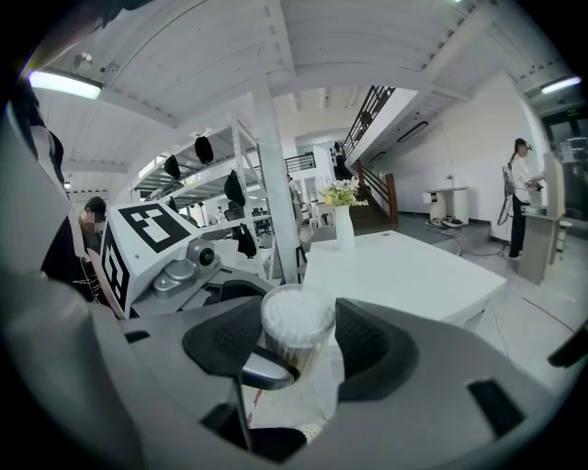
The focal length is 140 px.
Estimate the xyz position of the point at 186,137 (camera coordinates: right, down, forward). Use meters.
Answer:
(-1.902, -1.615, 1.663)

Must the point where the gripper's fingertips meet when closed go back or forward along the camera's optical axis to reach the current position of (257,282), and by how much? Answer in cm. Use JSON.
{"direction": "forward", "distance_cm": 4.5}

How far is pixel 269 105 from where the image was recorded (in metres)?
1.245

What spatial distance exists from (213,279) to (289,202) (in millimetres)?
1397

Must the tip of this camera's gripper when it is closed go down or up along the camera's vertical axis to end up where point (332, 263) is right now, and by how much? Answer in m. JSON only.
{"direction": "down", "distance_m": 0.080}

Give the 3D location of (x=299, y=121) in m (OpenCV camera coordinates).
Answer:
(0.028, -4.643, 4.857)

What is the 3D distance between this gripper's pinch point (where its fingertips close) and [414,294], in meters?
0.361

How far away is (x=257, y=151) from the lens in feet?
4.650

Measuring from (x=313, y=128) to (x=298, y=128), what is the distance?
2.187 feet

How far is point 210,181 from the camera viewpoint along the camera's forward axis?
1011 millimetres

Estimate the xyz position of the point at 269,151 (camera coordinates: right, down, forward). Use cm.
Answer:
(-31.9, -87.6, 135.3)

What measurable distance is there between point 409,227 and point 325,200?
122.78 inches

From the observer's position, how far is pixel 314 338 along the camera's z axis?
0.273ft

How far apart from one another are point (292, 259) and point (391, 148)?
517.1cm

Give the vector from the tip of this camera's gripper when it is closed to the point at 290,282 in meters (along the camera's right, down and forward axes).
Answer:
(-0.090, 0.510, 1.428)

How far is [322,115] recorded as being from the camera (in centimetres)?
466.1

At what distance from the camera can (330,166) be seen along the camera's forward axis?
10.315 feet

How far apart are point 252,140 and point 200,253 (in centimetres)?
163.3

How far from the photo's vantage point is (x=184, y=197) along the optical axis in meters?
1.232

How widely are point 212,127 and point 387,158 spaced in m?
5.472

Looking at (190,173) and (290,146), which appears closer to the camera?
(190,173)

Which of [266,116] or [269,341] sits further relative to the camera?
[266,116]

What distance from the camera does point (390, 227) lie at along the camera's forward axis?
9.830 ft

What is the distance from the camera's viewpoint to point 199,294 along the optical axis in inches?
3.99

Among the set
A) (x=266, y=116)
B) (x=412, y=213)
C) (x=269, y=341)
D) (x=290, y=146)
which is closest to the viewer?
(x=269, y=341)

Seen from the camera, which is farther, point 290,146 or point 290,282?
point 290,146

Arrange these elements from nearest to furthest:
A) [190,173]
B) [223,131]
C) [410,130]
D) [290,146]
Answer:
[223,131] → [190,173] → [410,130] → [290,146]
